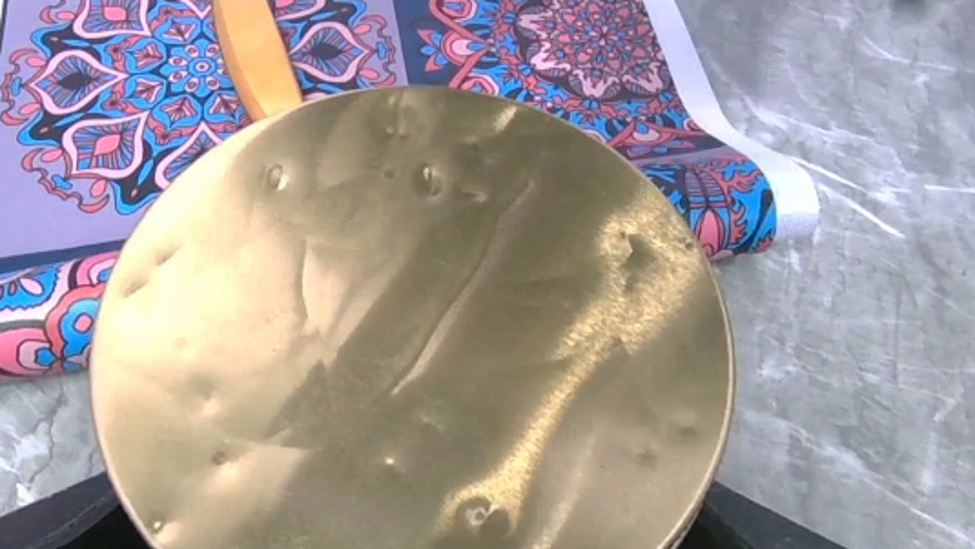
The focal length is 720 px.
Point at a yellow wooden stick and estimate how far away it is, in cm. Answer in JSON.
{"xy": [252, 46], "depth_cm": 20.0}
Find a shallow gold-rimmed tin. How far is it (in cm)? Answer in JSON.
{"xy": [410, 369], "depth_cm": 8.5}
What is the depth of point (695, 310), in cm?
8.9
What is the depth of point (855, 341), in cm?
16.8
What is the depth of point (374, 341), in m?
0.086
